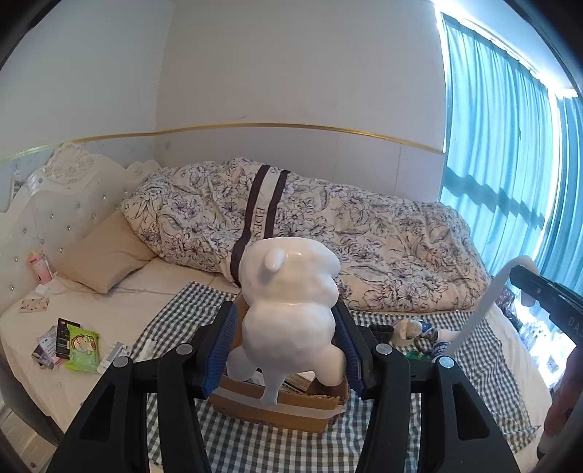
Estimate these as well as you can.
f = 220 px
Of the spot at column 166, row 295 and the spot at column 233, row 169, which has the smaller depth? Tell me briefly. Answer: Looks like the spot at column 166, row 295.
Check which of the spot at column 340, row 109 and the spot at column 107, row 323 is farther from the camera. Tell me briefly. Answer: Looks like the spot at column 340, row 109.
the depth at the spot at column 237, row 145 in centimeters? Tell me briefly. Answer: Looks like 132.9 cm.
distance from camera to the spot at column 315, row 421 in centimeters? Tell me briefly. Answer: Depth: 27.3 cm.
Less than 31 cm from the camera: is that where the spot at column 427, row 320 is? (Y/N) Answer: N
